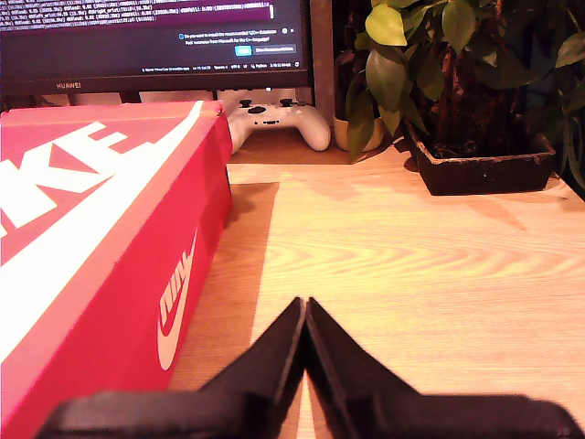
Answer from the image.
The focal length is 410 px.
Under 1300 mm from the camera, the white game controller seen at x=274, y=124?
Yes.
Going by depth from the camera, is the potted plant seen at x=456, y=101 the nearer one relative to the shoebox seen at x=110, y=238?
No.
How far does the spot at pixel x=54, y=144 lie from the point of view of this shot? No need to be exact.
340 mm.
Which is at a greater distance from the camera, the spot at pixel x=489, y=366 or the spot at pixel x=74, y=390?
The spot at pixel x=489, y=366.
nearer the camera? the spot at pixel x=49, y=125 or the spot at pixel x=519, y=335
The spot at pixel x=519, y=335.
